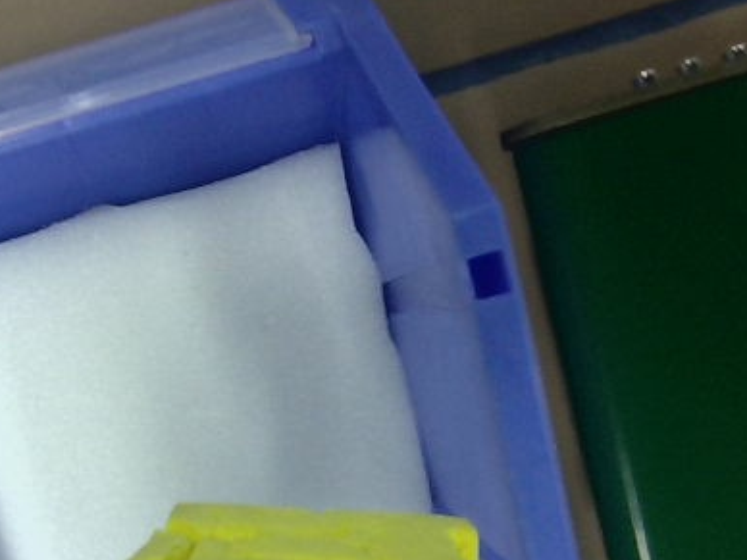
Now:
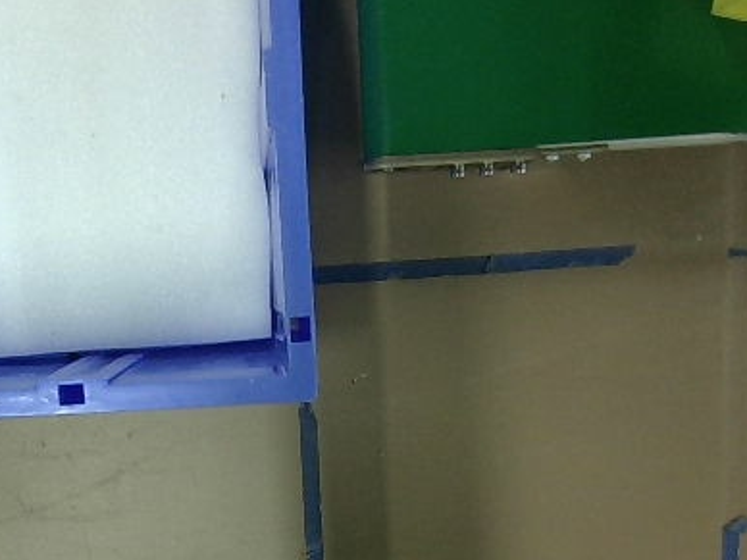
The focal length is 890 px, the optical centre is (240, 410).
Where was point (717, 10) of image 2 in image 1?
out of view
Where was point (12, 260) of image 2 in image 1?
out of view
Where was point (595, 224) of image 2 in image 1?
out of view
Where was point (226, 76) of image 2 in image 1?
[381, 486]
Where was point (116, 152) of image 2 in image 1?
out of view
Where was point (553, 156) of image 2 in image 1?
out of view
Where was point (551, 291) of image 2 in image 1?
out of view
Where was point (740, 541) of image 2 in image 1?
out of view
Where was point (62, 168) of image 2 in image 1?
out of view
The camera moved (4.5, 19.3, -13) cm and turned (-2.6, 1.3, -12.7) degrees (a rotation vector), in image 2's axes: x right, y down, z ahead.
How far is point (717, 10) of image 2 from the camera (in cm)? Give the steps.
In image 1: out of view, so can't triangulate
Estimated depth ≈ 40.4 cm
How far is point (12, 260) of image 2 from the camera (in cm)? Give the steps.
In image 1: out of view, so can't triangulate
Estimated depth ≈ 46.3 cm
